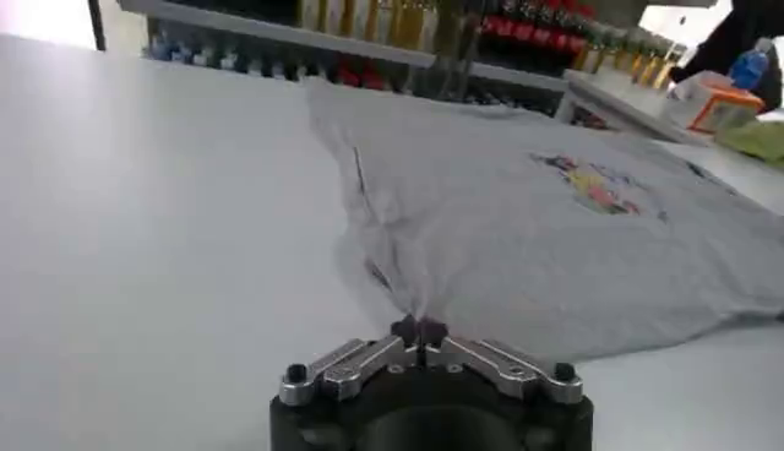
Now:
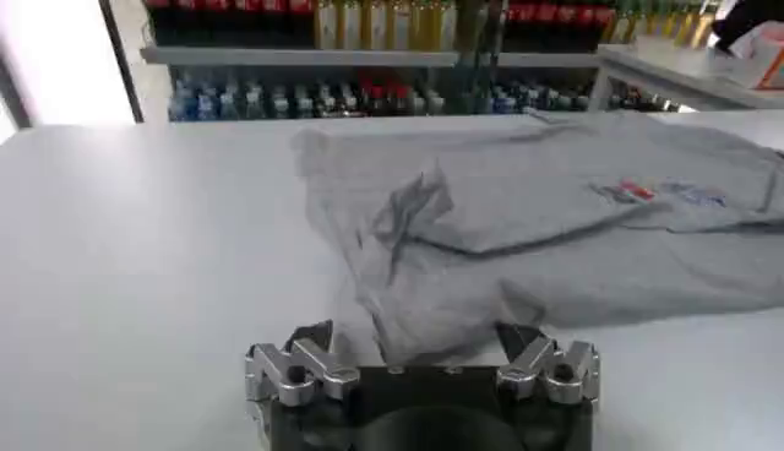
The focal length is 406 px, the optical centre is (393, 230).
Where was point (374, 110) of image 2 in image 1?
hidden
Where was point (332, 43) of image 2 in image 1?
[314, 24]
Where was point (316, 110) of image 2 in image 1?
hidden
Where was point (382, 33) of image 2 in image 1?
[364, 23]
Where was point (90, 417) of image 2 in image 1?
out of view
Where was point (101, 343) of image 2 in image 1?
out of view
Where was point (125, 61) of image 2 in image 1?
[97, 2]
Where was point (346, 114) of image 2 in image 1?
hidden
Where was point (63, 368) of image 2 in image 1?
out of view
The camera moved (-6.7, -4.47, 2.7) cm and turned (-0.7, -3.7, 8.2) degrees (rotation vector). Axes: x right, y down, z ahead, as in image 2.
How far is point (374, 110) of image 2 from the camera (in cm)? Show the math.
In image 1: hidden, so can't triangulate
Depth: about 126.8 cm
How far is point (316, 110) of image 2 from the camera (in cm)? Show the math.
In image 1: hidden, so can't triangulate
Depth: about 124.6 cm
